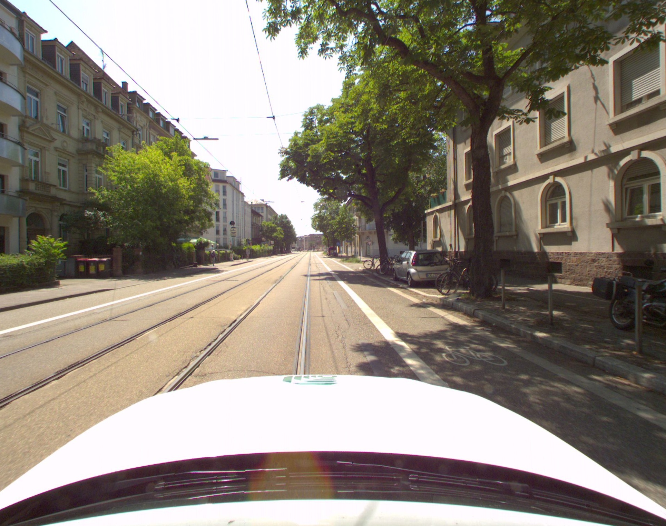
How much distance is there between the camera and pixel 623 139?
32.9ft

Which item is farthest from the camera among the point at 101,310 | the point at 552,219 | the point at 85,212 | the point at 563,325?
the point at 85,212

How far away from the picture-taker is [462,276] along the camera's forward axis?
1074 centimetres

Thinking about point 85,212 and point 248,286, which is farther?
point 85,212

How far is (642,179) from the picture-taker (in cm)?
976

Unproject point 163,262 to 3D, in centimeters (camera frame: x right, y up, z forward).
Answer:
(-1315, 4, 2465)

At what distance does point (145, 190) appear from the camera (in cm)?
2175

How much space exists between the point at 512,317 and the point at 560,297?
127 inches

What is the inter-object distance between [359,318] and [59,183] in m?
25.2

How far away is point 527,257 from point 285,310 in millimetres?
11065

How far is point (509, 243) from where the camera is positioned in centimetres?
1567

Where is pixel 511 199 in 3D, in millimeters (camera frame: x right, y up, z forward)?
(7806, 2792, 15485)

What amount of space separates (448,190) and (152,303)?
62.0 ft

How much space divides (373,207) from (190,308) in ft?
50.4

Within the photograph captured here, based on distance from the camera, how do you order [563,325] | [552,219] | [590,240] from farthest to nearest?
[552,219] → [590,240] → [563,325]

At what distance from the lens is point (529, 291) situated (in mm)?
10406

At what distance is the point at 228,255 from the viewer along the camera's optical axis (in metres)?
44.9

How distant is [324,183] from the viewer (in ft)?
69.8

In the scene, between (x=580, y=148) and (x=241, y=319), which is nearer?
(x=241, y=319)

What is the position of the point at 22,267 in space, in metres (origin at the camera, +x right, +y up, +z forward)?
(-12.26, -0.18, 12.20)

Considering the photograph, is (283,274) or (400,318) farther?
(283,274)

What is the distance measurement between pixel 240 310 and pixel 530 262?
1192cm

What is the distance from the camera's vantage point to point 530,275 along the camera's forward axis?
1417 centimetres
